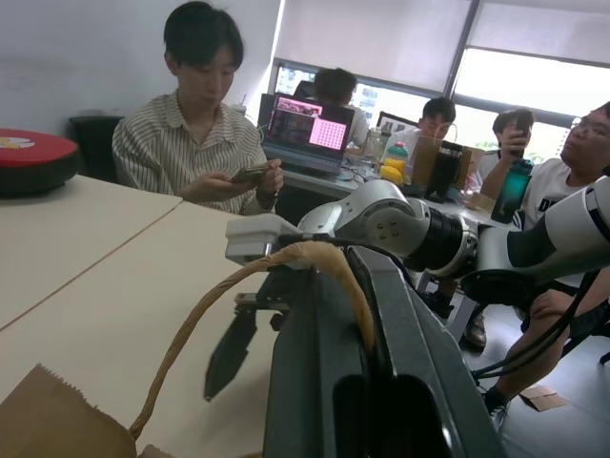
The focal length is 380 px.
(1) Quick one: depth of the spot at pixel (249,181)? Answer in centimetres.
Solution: About 95.2 centimetres
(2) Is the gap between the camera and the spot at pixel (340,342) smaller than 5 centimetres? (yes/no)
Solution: No
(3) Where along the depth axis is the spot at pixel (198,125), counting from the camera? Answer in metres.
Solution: About 0.966 metres
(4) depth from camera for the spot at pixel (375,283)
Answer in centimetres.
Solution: About 7.2 centimetres
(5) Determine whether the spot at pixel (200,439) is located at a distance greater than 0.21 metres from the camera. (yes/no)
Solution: Yes
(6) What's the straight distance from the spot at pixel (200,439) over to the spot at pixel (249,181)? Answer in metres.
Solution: About 0.735 metres
